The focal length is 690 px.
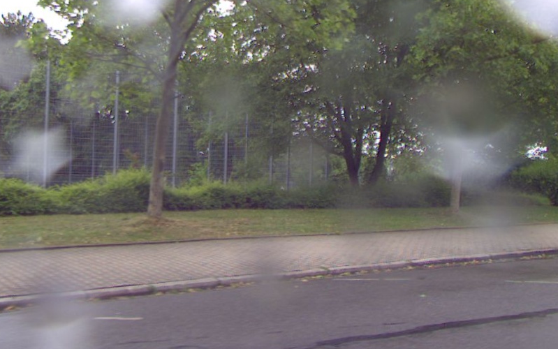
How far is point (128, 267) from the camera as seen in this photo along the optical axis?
9.56 m

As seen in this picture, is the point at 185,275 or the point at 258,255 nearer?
the point at 185,275

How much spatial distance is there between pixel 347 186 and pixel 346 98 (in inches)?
110

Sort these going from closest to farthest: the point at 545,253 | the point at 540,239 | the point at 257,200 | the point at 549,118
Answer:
the point at 545,253
the point at 540,239
the point at 257,200
the point at 549,118

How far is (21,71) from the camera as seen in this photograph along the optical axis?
1826 inches

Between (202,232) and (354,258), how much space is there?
3.23m

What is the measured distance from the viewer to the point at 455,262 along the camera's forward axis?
39.8ft

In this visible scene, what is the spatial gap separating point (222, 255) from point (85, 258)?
224 centimetres

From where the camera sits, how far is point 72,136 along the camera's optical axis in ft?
148

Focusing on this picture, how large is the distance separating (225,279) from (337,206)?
10.8 m

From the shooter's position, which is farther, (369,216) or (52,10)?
(369,216)

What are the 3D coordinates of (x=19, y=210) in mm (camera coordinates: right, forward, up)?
(-5720, 14574, -772)

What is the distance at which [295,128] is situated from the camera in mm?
21908

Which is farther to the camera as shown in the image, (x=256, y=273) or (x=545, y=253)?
(x=545, y=253)

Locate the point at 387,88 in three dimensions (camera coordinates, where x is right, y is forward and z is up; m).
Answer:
(3.17, 21.19, 2.46)

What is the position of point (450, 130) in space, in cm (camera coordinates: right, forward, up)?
(567, 2445, 144)

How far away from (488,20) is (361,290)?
39.7 ft

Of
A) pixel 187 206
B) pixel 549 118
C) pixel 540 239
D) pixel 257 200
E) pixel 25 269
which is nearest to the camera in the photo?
pixel 25 269

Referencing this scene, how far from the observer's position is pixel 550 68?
2649 cm

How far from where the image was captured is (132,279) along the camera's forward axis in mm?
8820

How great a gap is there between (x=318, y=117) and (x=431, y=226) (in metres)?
5.81

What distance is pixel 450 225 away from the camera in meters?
17.8

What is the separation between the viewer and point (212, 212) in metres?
16.6
